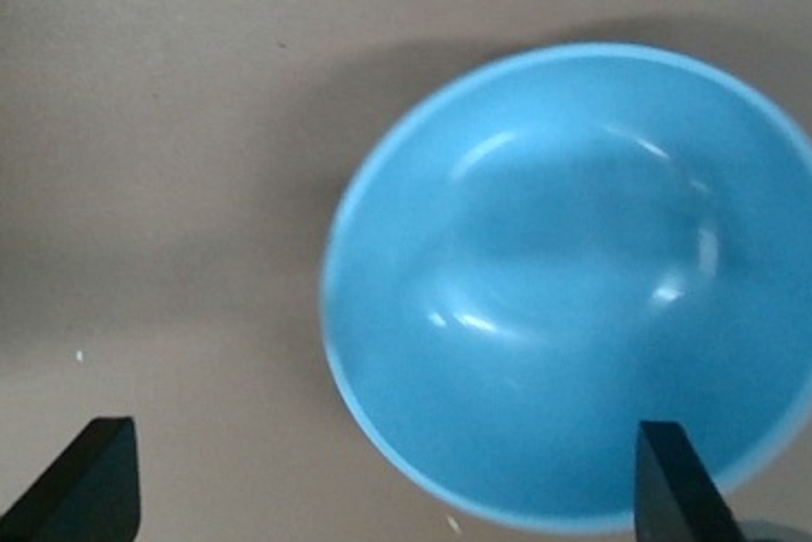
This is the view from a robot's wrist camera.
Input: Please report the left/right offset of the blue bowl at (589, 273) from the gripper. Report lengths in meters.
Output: That's 0.054m right.
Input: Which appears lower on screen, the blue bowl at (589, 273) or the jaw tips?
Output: In the image, the jaw tips appear lower than the blue bowl at (589, 273).
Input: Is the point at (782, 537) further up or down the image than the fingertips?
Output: In the image, the point at (782, 537) appears further down.
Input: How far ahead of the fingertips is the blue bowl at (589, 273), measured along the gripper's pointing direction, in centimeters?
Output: About 8.8cm, forward only.
